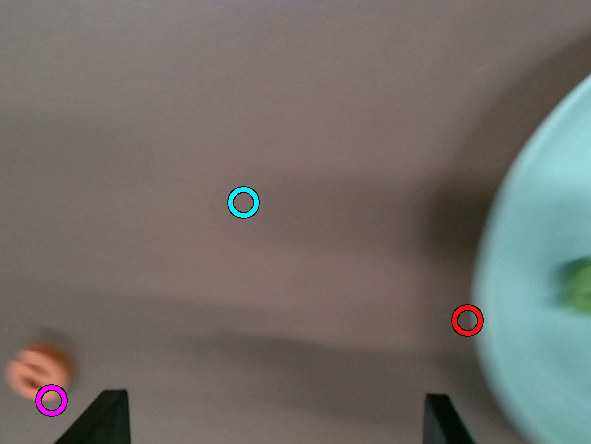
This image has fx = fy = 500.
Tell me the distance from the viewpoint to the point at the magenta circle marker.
approximately 9.8 inches

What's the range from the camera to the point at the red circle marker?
approximately 8.5 inches

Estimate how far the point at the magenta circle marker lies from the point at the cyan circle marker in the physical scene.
approximately 5.6 inches

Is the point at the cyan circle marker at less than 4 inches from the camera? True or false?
false

